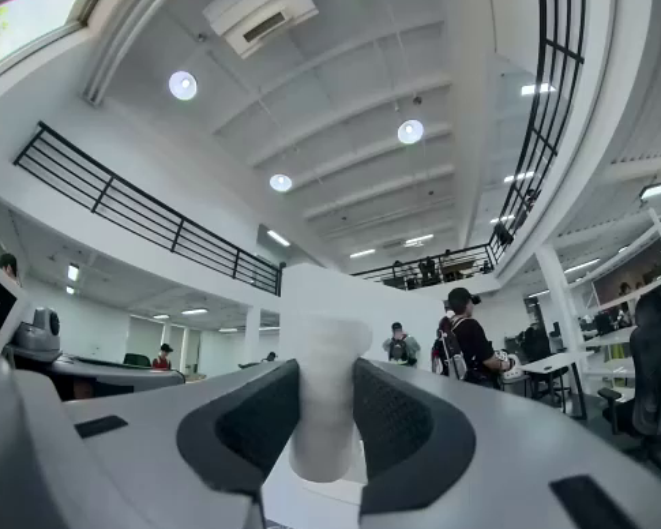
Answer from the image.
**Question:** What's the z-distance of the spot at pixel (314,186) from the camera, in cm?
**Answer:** Depth: 616.9 centimetres.

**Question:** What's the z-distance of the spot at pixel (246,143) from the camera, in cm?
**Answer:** Depth: 462.1 centimetres.

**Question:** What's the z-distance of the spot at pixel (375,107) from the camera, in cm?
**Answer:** Depth: 398.9 centimetres.

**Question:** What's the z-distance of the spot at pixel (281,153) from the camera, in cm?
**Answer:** Depth: 505.1 centimetres.

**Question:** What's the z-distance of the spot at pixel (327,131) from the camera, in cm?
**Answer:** Depth: 456.1 centimetres.

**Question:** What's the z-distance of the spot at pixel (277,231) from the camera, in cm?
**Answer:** Depth: 612.2 centimetres.

